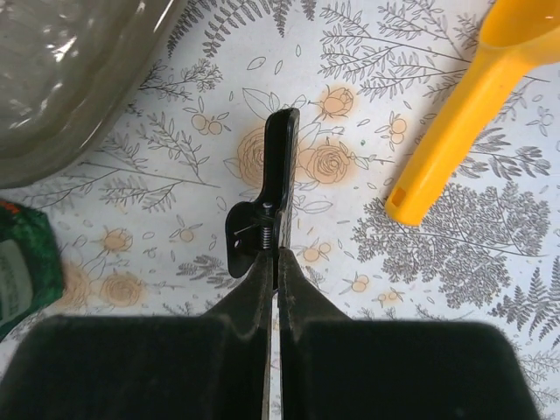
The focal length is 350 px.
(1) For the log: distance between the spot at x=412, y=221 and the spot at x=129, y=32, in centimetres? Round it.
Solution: 19 cm
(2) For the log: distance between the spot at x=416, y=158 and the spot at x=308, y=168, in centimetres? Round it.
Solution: 7 cm
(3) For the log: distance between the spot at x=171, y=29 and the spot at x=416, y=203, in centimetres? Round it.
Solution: 17 cm
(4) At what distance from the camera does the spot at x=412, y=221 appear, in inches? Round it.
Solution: 9 in
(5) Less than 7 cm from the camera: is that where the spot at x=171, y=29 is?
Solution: no
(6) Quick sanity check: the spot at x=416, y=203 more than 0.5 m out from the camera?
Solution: no
